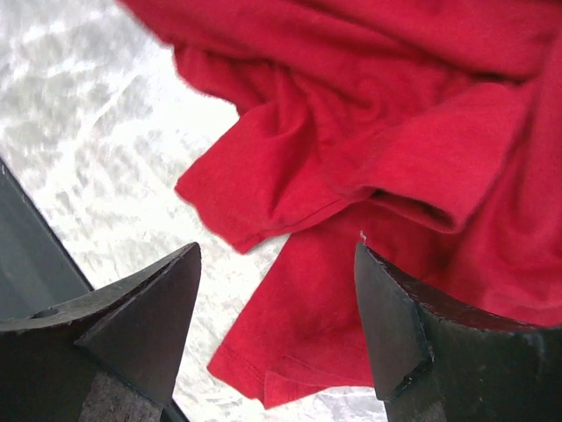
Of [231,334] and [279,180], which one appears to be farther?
[231,334]

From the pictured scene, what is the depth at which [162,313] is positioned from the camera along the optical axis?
105 mm

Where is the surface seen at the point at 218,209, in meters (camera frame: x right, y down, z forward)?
(-0.046, 0.000, 0.229)

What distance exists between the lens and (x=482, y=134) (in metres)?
0.15

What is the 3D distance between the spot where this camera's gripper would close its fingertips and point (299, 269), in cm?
9.9

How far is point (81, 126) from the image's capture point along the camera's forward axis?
26.1 cm

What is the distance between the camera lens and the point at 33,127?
270 mm

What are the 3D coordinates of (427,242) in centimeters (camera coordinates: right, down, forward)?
(8.7, 2.1, 21.6)

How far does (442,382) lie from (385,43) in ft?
0.58

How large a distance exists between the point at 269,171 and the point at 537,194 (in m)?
0.14

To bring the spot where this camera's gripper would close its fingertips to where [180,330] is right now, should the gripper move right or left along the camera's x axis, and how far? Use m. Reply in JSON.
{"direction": "left", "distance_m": 0.033}

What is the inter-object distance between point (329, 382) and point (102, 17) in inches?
11.55

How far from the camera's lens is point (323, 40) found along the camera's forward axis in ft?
0.63

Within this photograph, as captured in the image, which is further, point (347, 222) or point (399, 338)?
point (347, 222)

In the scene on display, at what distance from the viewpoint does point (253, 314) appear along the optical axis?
0.855 ft

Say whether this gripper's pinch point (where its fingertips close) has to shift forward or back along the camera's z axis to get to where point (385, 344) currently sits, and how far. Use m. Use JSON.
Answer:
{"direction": "back", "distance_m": 0.049}

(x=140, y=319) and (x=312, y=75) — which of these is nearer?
(x=140, y=319)

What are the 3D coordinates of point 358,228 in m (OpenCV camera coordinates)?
(0.046, 0.012, 0.225)

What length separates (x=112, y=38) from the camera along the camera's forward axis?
0.790 ft

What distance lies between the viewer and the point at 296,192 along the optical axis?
19.7 centimetres

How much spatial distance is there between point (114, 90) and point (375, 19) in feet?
0.61

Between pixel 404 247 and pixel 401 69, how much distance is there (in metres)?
0.11

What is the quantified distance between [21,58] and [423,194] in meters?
0.30

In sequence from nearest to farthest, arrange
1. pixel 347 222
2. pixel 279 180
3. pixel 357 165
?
pixel 357 165
pixel 279 180
pixel 347 222

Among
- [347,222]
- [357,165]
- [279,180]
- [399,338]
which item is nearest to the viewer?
[399,338]

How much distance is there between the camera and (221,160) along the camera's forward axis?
0.22 meters

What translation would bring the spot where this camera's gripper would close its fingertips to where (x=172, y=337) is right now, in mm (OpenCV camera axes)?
(-33, 24, -36)
